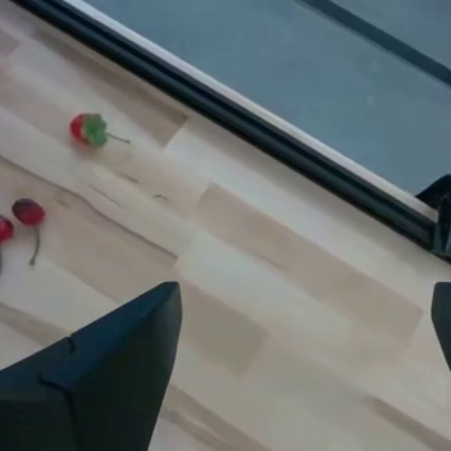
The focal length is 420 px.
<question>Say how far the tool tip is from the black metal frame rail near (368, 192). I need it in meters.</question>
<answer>0.292 meters</answer>
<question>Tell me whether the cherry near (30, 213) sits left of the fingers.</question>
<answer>Yes</answer>
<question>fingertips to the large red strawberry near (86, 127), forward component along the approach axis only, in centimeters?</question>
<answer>26.9 centimeters</answer>
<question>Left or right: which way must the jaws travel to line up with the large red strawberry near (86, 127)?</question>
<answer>Left</answer>
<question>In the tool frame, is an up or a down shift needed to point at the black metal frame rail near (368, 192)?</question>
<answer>Down</answer>
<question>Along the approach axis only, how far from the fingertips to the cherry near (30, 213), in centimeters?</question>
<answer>21.6 centimeters</answer>
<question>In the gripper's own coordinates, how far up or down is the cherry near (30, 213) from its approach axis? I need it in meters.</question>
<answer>Down: 0.049 meters</answer>
